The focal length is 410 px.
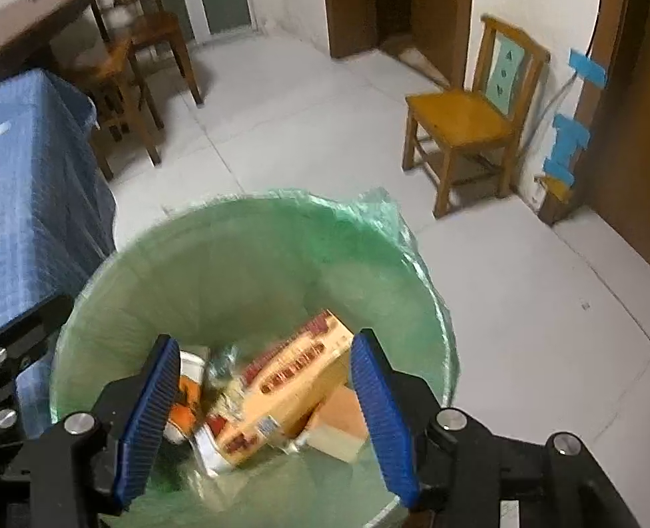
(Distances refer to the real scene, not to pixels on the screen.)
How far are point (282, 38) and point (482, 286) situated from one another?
1824 mm

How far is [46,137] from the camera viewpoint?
38.5 cm

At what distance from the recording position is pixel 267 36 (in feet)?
6.962

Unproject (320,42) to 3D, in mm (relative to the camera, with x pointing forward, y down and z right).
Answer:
(1913, -1150, 8)

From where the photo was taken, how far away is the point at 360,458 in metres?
0.243

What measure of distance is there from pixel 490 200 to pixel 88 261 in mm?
1158

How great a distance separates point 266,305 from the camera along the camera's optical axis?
332mm

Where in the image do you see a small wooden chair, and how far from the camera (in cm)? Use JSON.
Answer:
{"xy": [470, 125], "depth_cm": 102.5}

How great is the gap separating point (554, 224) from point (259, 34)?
1.961 m

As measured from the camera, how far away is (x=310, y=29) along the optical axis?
75.97 inches

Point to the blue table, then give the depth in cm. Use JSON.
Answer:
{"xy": [17, 178], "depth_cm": 31.7}

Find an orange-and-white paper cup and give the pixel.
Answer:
(187, 391)

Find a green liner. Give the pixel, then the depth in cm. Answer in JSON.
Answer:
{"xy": [250, 212], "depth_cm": 28.7}

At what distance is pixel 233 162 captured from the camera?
1410mm

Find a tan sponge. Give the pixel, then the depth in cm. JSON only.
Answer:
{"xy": [340, 421], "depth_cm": 26.3}

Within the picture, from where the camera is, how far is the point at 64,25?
87.1cm

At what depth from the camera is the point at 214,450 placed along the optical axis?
0.934 feet

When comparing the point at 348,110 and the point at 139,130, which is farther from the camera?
the point at 348,110

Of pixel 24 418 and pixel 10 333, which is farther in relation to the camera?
pixel 24 418

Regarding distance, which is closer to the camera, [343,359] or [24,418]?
[24,418]

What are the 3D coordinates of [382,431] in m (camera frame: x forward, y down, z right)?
(0.092, 0.040, 0.015)

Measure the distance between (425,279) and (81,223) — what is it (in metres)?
0.381
